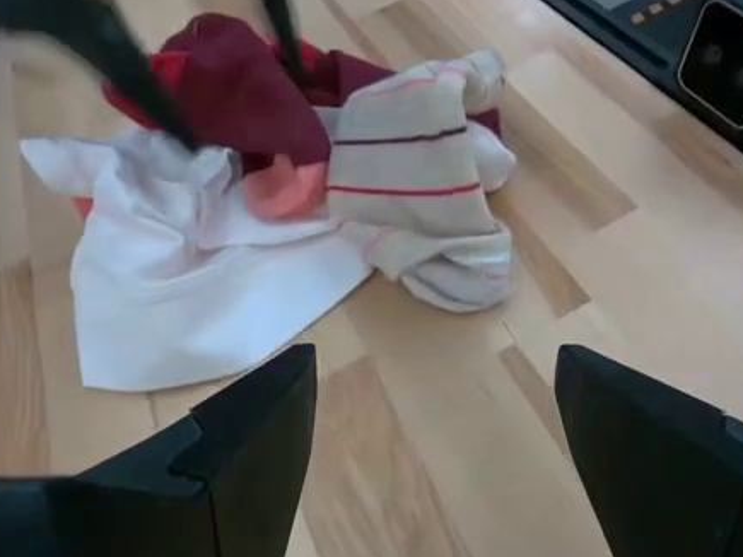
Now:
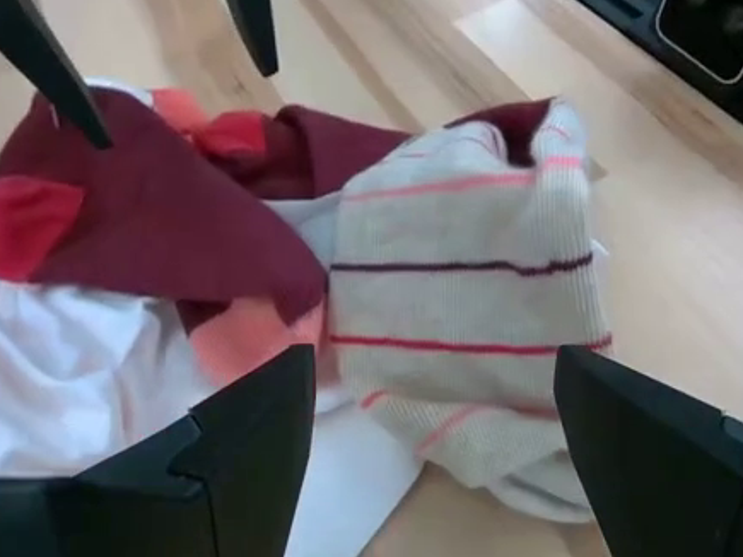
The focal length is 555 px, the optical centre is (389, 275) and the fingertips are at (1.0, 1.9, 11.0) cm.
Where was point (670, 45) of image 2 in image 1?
[690, 93]
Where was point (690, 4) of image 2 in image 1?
[706, 63]
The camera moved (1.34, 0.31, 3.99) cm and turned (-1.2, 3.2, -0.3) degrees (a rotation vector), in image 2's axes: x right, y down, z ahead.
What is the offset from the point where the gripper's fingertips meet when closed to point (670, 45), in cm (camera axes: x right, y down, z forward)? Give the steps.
Same point in image 1: (690, 93)
Lens distortion: small
Corrected for the turn = (690, 93) rotated by (1.2, -3.2, 0.3) degrees = (654, 87)
Shift in y = 87 - 45 = 42 px
Pixels from centre = 87 - 275 = -188 px
Depth = (focal length * move down - pixels from centre * move ahead) / shift = (555 * 0.31 - (-188) * 3.99) / 42 = (172.05 - (-750.12)) / 42 = 922.17 / 42 = 22.0 cm
Right of the camera ≈ 11.3 cm
Down from the camera ≈ -9.2 cm
Offset = (right, down, depth) - fingertips = (11.3, -9.2, 22.0) - (1.0, 1.9, 11.0) = (10.3, -11.1, 11.0) cm
Between the fingers? no
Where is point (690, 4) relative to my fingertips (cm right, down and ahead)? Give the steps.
Same point in image 1: (706, 63)
Lens distortion: small
Corrected for the turn = (706, 63) rotated by (1.2, -3.2, 0.3) degrees = (670, 58)
Shift in y = 58 - 4 = 54 px
Pixels from centre = 58 - 275 = -217 px
Depth = (focal length * move down - pixels from centre * move ahead) / shift = (555 * 0.31 - (-217) * 3.99) / 54 = (172.05 - (-865.83)) / 54 = 1037.88 / 54 = 19.2 cm
Right of the camera ≈ 10.5 cm
Down from the camera ≈ -9.6 cm
Offset = (right, down, depth) - fingertips = (10.5, -9.6, 19.2) - (1.0, 1.9, 11.0) = (9.5, -11.5, 8.2) cm
Between the fingers? no
